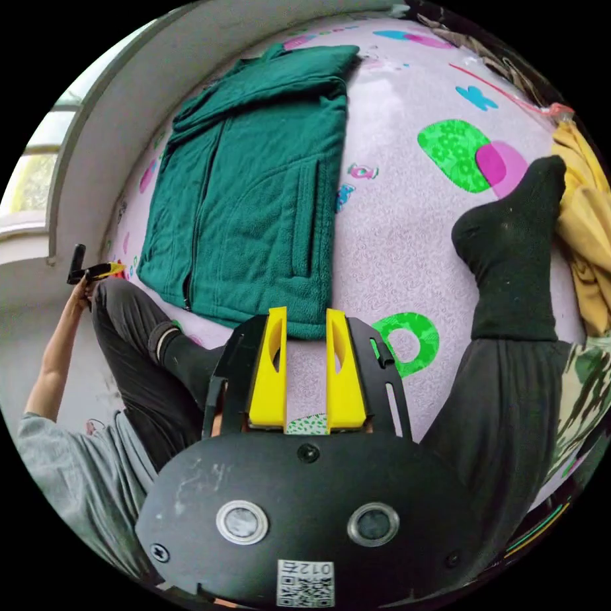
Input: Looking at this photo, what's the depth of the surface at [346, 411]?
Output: 6.1 cm
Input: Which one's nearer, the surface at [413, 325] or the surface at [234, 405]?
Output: the surface at [234, 405]
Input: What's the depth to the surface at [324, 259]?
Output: 21.4 cm
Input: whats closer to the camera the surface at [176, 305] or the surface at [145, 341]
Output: the surface at [145, 341]
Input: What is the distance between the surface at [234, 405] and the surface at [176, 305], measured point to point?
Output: 41.1 cm
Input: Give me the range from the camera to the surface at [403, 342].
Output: 18.2 cm
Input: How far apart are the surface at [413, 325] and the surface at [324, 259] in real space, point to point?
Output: 12.6 cm
